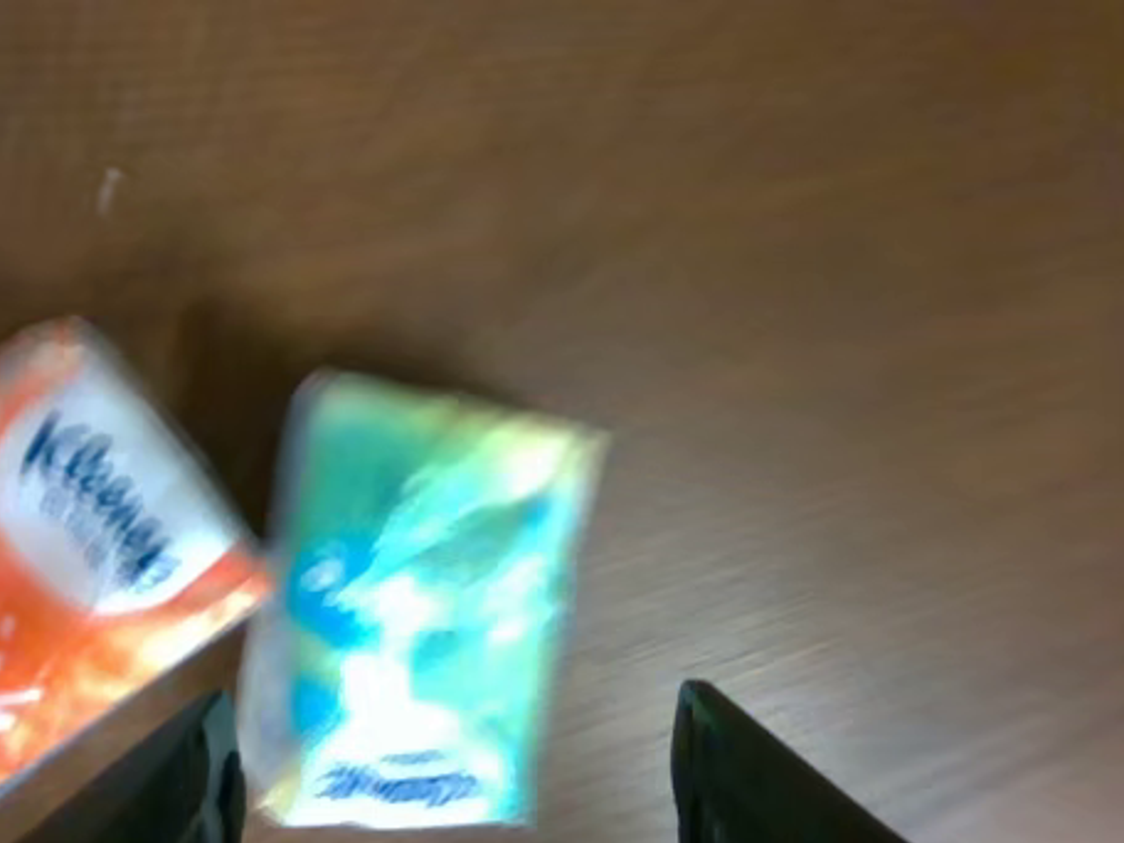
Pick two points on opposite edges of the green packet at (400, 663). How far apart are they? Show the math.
Real span ≈ 7.5 cm
Endpoints: (369, 827), (453, 397)
Apparent span = √((453 - 369)² + (827 - 397)²) = 438 px
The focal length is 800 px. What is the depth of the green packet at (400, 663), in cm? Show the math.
Depth = focal length × real span / apparent span = 800 × 7.5 / 438 = 13.7 cm
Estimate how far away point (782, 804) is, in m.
0.068
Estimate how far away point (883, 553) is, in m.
0.209
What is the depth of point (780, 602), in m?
0.200
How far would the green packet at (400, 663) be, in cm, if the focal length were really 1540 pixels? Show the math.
Depth = focal length × real span / apparent span = 1540 × 7.5 / 438 = 26.4 cm
